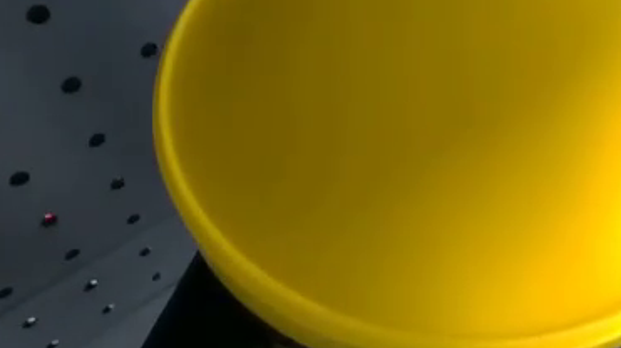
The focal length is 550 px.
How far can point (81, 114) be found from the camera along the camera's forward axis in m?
0.207

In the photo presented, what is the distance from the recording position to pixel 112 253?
0.254m

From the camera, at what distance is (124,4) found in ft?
0.634

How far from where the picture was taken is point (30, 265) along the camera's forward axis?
23.1 cm

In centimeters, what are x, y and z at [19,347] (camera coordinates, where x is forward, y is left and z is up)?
(24.9, 12.5, -7.5)

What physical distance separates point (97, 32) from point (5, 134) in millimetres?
46

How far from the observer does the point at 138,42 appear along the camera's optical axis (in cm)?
20.5

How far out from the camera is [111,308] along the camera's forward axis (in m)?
0.270

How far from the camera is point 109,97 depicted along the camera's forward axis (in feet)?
0.689

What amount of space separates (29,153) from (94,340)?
0.347ft

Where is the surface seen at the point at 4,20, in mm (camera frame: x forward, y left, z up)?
(173, 91, 46)

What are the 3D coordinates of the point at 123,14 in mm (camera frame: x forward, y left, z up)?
(195, 64, 55)

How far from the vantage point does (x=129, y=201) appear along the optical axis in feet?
0.800

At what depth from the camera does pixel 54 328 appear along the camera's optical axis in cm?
25.5
